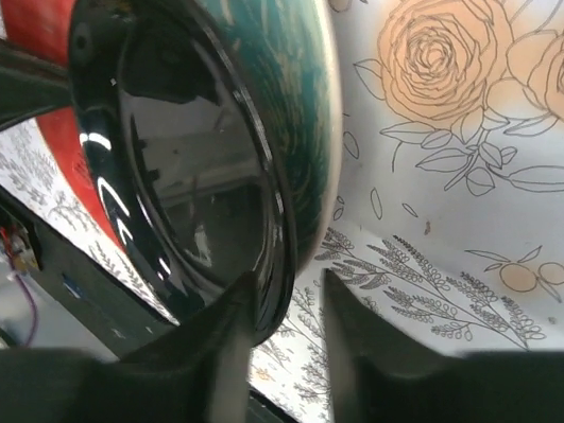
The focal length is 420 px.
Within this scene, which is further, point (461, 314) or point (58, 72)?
point (58, 72)

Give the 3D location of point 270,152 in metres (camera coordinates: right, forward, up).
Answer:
(-0.004, 0.130, 0.018)

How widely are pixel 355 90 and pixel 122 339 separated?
1.191 feet

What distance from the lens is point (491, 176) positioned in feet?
0.428

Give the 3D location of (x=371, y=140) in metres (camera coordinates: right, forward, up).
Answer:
(0.032, 0.152, 0.026)

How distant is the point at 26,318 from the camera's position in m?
0.664

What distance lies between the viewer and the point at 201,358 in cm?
7.1

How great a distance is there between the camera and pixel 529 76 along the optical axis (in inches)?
4.46

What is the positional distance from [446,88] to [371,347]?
88 millimetres

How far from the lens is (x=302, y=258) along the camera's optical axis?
15.7 cm

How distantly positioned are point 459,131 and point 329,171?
0.043 m

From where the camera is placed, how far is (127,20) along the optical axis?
0.157m

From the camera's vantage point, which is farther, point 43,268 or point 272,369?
point 43,268

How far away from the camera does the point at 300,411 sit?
0.852 ft

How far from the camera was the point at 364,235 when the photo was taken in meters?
0.172

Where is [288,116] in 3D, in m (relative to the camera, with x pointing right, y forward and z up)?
(0.002, 0.149, 0.034)

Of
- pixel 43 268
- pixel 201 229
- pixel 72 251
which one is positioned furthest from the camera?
pixel 43 268

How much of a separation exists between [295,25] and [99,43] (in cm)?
9.1

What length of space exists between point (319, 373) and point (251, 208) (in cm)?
12.0

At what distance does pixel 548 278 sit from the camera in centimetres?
13.1

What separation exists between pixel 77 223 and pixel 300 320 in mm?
236

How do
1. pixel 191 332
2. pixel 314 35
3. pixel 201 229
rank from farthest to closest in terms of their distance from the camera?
pixel 201 229
pixel 314 35
pixel 191 332
